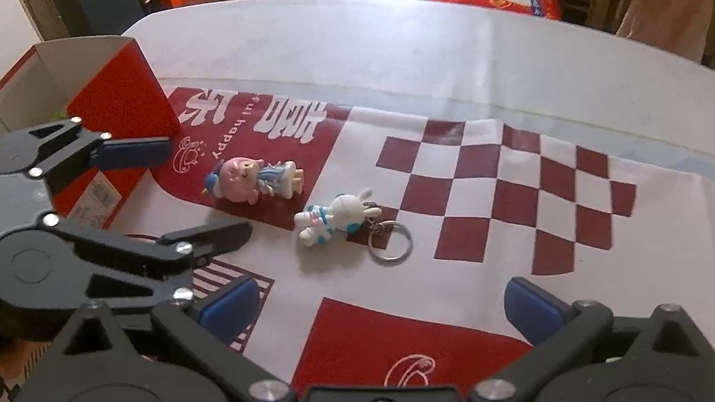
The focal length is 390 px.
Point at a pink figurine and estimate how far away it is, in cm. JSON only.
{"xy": [238, 179], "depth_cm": 25.9}
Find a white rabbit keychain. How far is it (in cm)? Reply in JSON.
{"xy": [315, 223], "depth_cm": 24.8}
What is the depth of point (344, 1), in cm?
45.0
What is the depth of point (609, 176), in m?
0.272
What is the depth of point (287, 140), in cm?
31.3
